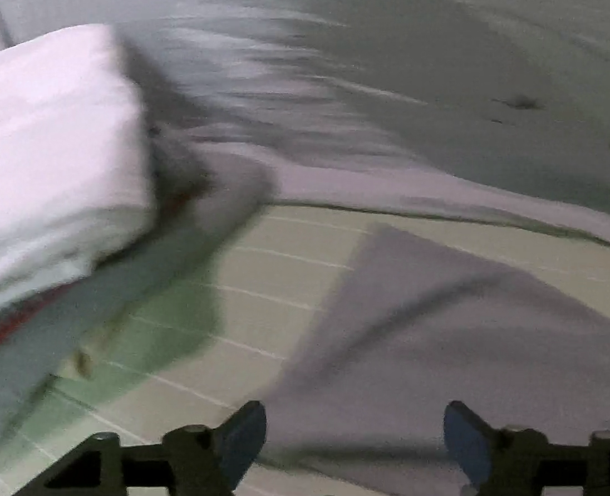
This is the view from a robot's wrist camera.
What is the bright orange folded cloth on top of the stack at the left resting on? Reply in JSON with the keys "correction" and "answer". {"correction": "The folded cloth on top of the stack is white, not bright orange.", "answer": "It rests on other folded fabrics, including grey ones."}
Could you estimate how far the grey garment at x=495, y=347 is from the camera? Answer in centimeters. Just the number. 24.9
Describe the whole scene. A pale greenish surface with light lines is partly covered by cloth, with a grey piece lying spread out on the right and a stack of folded fabrics on the left. A larger grey sheet of material runs across the back. The dark tips of a gripper show along the bottom edge.
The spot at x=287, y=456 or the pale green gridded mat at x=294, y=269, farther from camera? pale green gridded mat at x=294, y=269
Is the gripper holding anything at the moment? No, its jaws are open and it does not appear to be holding anything.
